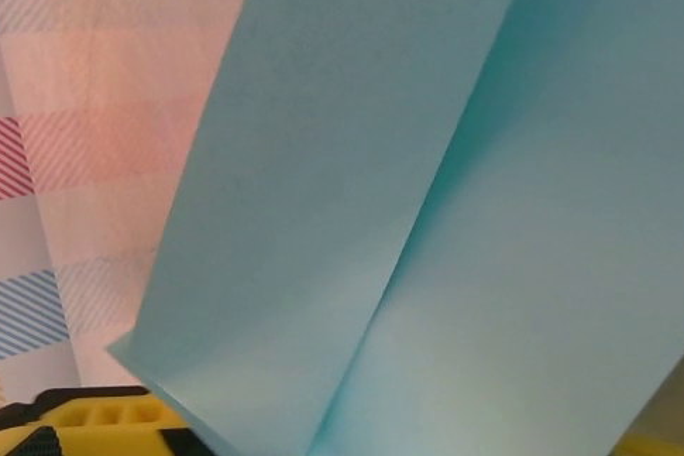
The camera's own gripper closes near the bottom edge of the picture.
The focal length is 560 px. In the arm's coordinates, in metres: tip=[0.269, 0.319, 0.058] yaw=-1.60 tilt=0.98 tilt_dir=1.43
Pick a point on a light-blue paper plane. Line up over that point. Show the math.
Light-blue paper plane: pixel (457, 228)
Where the gripper would land: (330, 438)
Offset right in the image ≈ 0.012 m
Offset up in the image ≈ 0.039 m
Image right, in the arm's axes = (cos(yaw), sin(yaw)) = (cos(-1.60), sin(-1.60)) = (-0.029, -1.000)
Image up, in the arm's axes = (-sin(yaw), cos(yaw)) = (1.000, -0.029)
Move = offset right * image right + offset up * image up = 0.012 * (-0.029, -1.000) + 0.039 * (1.000, -0.029) = (0.039, -0.013) m
New position = tip + move = (0.269, 0.319) + (0.039, -0.013) = (0.308, 0.306) m
Distance to move = sqrt(0.039^2 + (-0.013)^2) = 0.041 m
Lined up before the move (within 0.02 m)? 0.041 >= 0.02, so no
